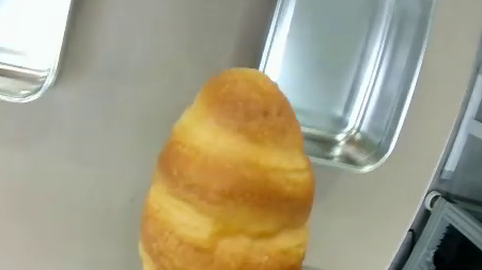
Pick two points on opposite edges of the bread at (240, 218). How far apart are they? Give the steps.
True size: about 4.6 cm
Endpoints: (144, 205), (306, 228)
Size in pixels = sqrt((306 - 144)^2 + (228 - 205)^2) = 164 px
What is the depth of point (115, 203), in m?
0.343
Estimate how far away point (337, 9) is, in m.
0.301
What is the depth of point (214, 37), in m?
0.301
